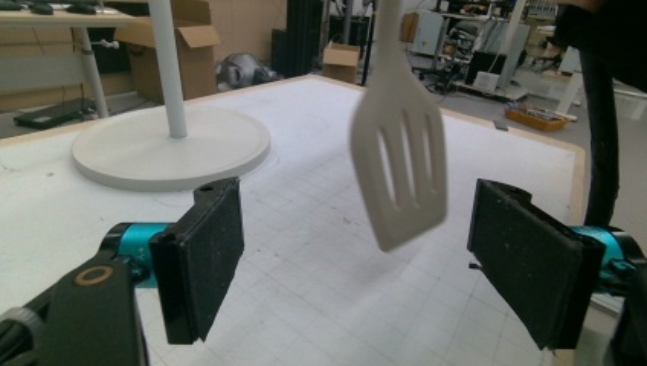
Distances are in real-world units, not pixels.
the spot at pixel (519, 112) → the spot at pixel (139, 206) length = 3.26 m.
the spot at pixel (64, 179) depth = 0.31 m.
camera-to-spot at pixel (74, 52) distance = 1.68 m.
the spot at pixel (139, 206) depth from viewpoint = 0.28 m.
straight-line distance the spot at pixel (35, 44) to the spot at pixel (64, 179) = 2.03 m.
